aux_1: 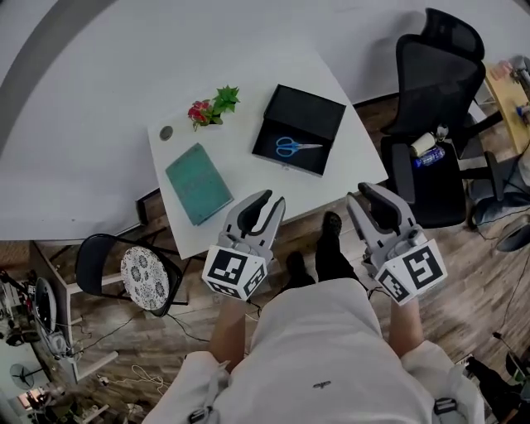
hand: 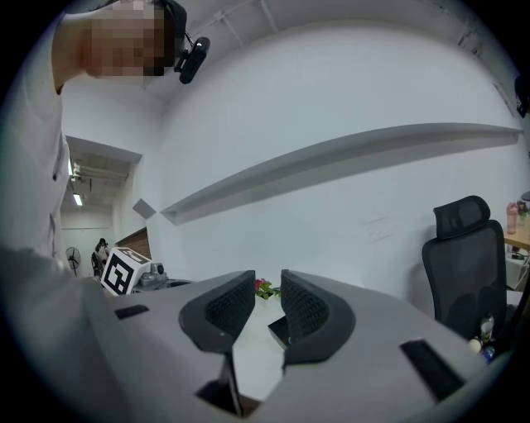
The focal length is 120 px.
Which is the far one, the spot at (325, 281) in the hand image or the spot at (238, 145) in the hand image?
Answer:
The spot at (238, 145) in the hand image.
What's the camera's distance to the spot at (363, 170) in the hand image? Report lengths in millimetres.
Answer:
~547 mm.
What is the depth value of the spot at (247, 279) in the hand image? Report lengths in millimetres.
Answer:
~94 mm.
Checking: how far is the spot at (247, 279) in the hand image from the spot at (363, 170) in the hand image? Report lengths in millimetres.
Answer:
~743 mm.
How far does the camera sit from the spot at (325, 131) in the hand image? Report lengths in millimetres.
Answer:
~486 mm.
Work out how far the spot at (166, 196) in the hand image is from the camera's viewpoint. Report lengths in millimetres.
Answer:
~909 mm.
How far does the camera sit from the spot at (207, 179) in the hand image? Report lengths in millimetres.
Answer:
~719 mm.
